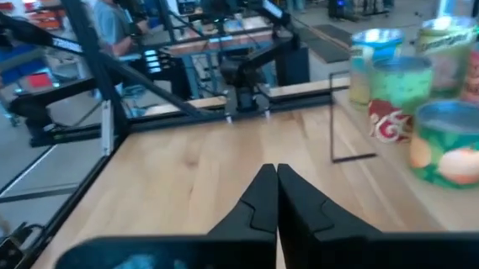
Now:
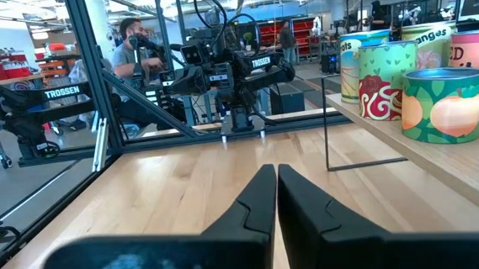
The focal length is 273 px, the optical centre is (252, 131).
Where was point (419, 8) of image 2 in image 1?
out of view
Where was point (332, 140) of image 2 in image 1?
[338, 124]
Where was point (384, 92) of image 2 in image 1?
[394, 116]
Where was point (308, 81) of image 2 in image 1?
[314, 28]
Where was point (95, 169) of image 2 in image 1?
[105, 153]
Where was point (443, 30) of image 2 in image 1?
[463, 35]
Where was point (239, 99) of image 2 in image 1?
[243, 78]
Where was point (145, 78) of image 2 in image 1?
[142, 36]
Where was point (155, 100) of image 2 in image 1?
[155, 60]
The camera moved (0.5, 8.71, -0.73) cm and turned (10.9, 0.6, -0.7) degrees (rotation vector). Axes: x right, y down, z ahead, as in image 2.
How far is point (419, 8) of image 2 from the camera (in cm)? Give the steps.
Match in image 1: out of view, so can't triangulate
Depth ≈ 442.7 cm
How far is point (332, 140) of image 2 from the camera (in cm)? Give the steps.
Match in image 1: (338, 124)
Lens distortion: small
With the camera's turn undone = (338, 124) rotated by (-10.9, -0.6, 0.7) degrees = (336, 177)
Disparity in y = 177 - 140 = 37 px
Pixels from centre = 177 - 131 = 46 px
Depth = (focal length · move down - pixels from centre · move ahead) / disparity = (273 · 8.71 - 46 · (-0.73)) / 37 = (2377.83 - (-33.58)) / 37 = 2411.41 / 37 = 65.2 cm
